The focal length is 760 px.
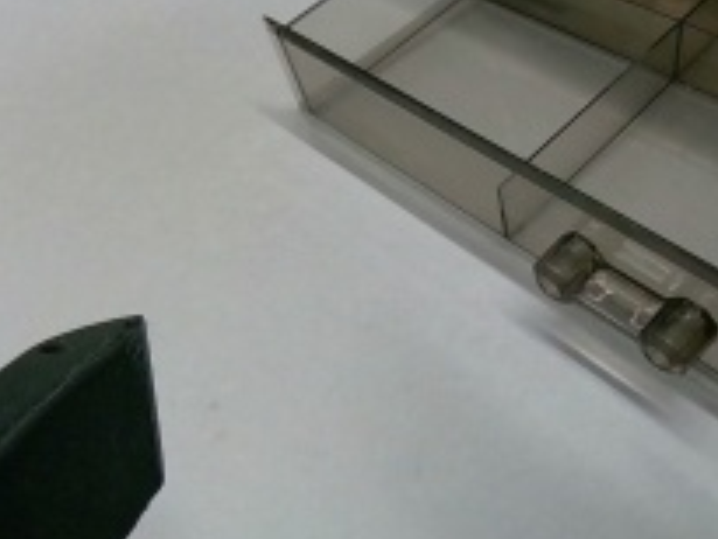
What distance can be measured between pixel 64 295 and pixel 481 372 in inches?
4.06

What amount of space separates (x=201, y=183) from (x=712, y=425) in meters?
0.138

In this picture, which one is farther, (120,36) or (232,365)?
(120,36)

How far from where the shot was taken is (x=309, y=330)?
0.553 feet

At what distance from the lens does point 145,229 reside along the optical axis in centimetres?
20.0

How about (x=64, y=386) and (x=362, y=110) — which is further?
(x=362, y=110)

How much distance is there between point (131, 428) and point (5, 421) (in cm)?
1.7

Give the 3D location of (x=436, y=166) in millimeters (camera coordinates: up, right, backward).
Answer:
(24, 18, -175)

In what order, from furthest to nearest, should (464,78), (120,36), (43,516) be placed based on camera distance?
(120,36)
(464,78)
(43,516)

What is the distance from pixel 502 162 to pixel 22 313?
0.390ft

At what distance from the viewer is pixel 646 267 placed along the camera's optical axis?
0.134 metres

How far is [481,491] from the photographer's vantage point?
13.7 centimetres

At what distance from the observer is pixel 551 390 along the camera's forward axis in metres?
0.146

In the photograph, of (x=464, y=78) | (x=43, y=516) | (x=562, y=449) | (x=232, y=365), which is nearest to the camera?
(x=43, y=516)

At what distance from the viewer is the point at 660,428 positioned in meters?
0.136

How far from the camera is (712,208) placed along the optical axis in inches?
6.45

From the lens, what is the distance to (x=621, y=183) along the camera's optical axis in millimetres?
174

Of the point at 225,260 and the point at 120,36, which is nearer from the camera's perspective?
the point at 225,260

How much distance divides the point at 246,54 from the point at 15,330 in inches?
4.13

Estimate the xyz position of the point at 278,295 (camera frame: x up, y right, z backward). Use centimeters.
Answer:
(-0.6, -1.8, -17.7)

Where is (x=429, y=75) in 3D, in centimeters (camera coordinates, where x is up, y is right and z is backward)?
(5.4, 2.0, -21.4)

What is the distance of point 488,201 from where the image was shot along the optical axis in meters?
0.167

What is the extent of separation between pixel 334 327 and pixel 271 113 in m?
0.077
